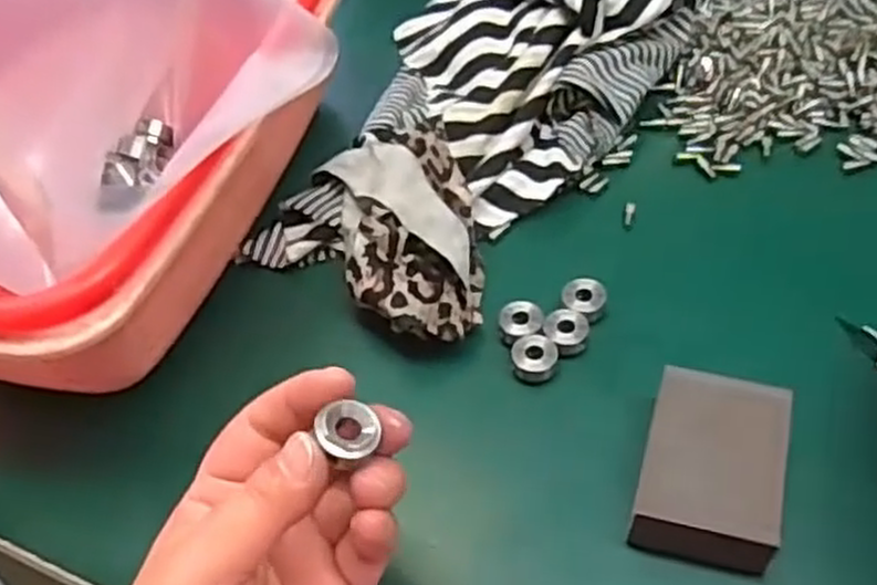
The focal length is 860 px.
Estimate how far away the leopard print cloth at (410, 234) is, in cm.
40.2
